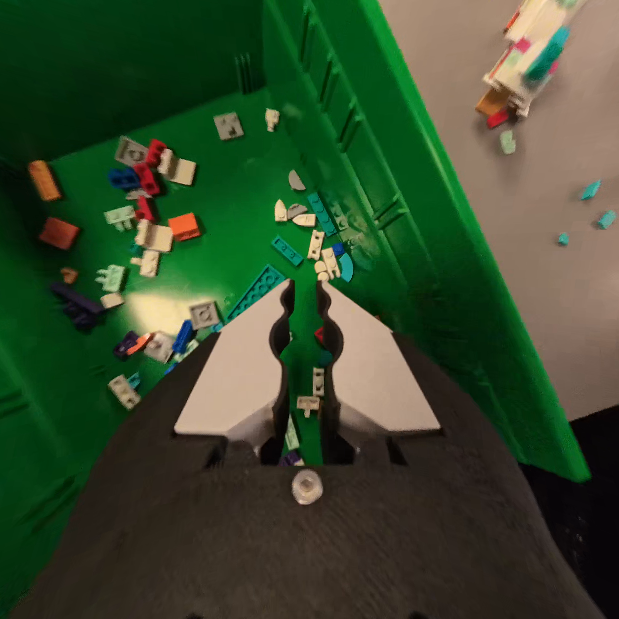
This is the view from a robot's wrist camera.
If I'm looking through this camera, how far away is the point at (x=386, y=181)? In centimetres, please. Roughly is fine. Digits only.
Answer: 12
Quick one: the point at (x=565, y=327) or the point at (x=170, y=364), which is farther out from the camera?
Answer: point at (x=565, y=327)
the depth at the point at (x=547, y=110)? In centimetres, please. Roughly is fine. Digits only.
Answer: 22
